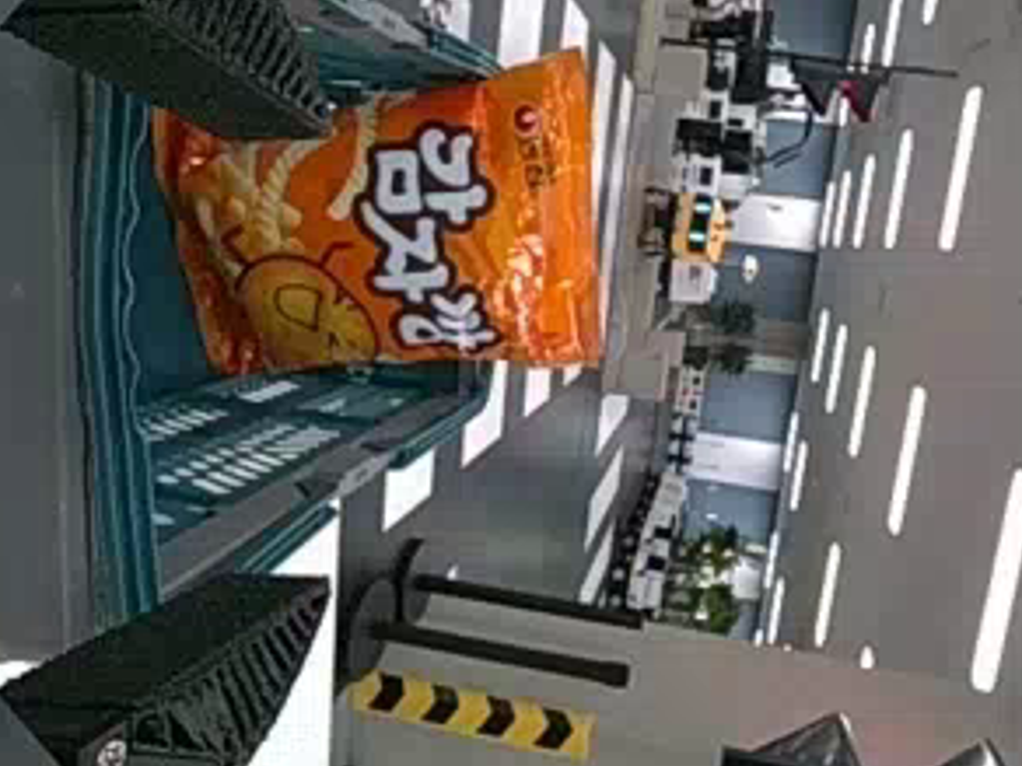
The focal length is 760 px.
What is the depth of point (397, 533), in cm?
266.7
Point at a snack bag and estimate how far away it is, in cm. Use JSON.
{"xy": [386, 243], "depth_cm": 38.2}
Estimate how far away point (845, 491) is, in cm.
851.3
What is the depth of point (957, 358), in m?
5.38
